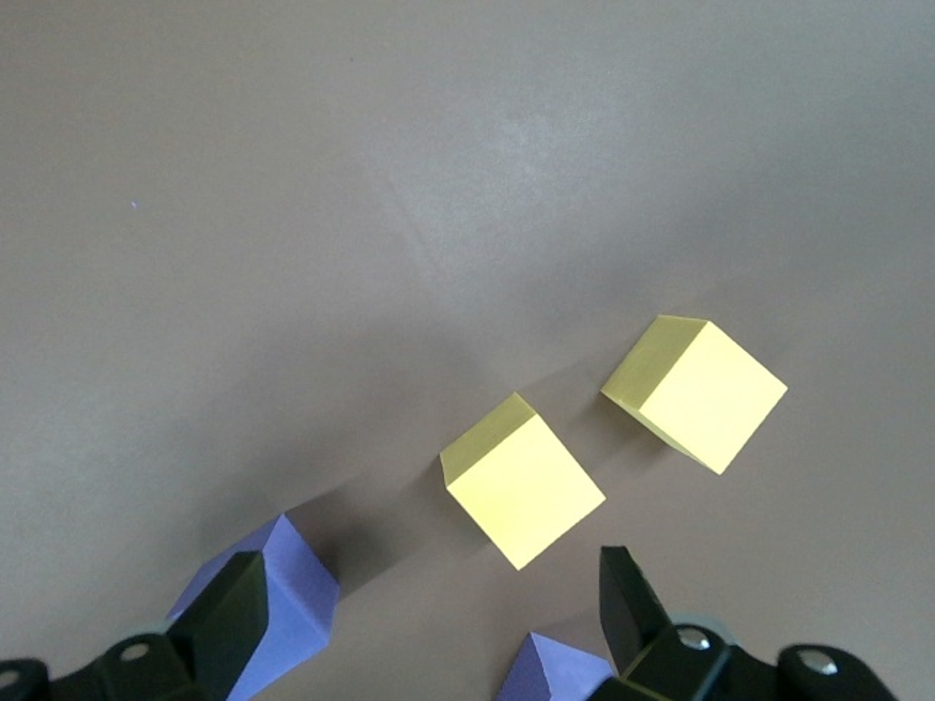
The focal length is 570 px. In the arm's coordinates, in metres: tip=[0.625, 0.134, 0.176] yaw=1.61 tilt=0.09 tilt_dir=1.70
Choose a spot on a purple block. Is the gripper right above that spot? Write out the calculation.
Purple block: at (300, 584)
Going straight down, the gripper lands at: (424, 419)
Offset right in the image ≈ -0.070 m
Offset up in the image ≈ -0.079 m
Image right, in the arm's axes = (cos(yaw), sin(yaw)) = (cos(1.61), sin(1.61)) = (-0.039, 0.999)
Image up, in the arm's axes = (-sin(yaw), cos(yaw)) = (-0.999, -0.039)
Move = offset right * image right + offset up * image up = -0.070 * (-0.039, 0.999) + (-0.079) * (-0.999, -0.039) = (0.082, -0.067) m
Goal = tip + move = (0.625, 0.134) + (0.082, -0.067) = (0.707, 0.067) m
Length of the move = sqrt(0.082^2 + (-0.067)^2) = 0.106 m
Lined up (within 0.02 m)? 0.106 >= 0.02, so no
